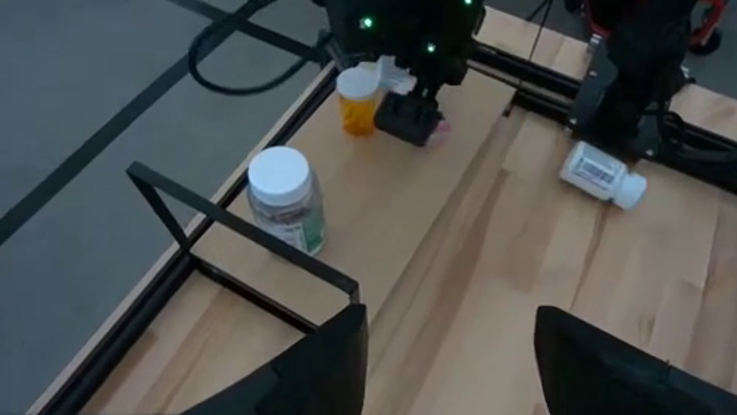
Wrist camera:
How wide does the white cap at 280,168 measure (millimeters)? about 49 millimetres
